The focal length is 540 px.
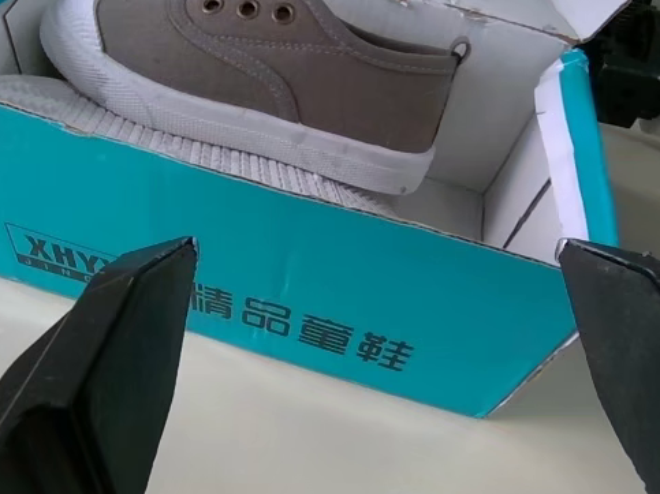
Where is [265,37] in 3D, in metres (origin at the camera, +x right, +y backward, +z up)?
(-0.022, -0.181, 0.071)

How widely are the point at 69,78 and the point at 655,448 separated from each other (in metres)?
0.21

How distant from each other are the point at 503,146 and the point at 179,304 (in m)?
0.19

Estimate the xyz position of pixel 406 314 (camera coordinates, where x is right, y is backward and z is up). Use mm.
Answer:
(22, -153, -19)

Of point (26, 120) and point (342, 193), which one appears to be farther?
point (342, 193)

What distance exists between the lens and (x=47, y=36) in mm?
194

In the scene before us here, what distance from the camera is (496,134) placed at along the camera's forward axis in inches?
9.37

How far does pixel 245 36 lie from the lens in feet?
0.59

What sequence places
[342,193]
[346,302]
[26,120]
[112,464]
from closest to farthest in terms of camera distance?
[112,464], [26,120], [346,302], [342,193]

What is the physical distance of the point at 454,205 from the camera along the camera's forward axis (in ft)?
0.84

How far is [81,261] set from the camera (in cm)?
17.1

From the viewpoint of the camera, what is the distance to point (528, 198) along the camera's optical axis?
20.1 cm

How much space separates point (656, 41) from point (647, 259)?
184 mm

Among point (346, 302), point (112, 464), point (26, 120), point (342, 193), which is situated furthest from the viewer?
point (342, 193)

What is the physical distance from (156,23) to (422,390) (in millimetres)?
156

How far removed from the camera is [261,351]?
18.9cm

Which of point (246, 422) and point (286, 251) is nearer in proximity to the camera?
point (286, 251)

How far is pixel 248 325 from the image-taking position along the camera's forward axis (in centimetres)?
17.8

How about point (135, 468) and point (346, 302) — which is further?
point (346, 302)

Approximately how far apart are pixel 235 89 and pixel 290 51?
0.02 meters

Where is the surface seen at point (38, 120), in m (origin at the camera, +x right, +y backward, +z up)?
(-0.069, -0.127, 0.030)

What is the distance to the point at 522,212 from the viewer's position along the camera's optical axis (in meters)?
0.20

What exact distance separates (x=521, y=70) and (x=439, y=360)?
0.413 feet
